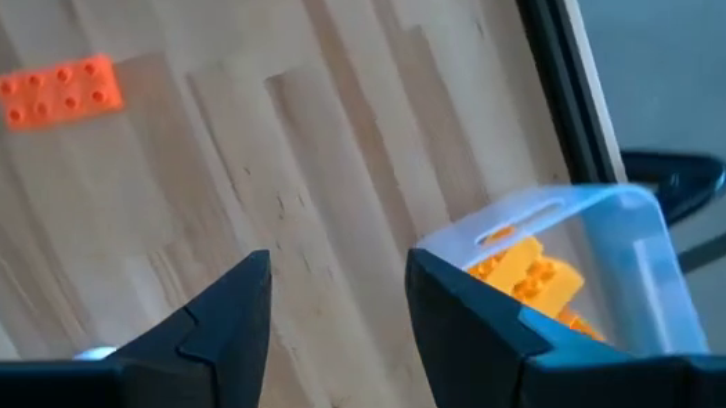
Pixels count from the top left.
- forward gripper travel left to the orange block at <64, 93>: 170 mm
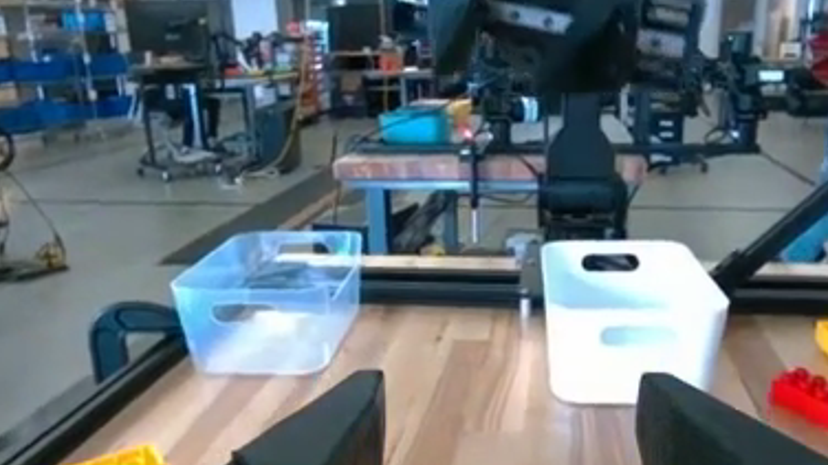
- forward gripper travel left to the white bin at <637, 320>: 395 mm
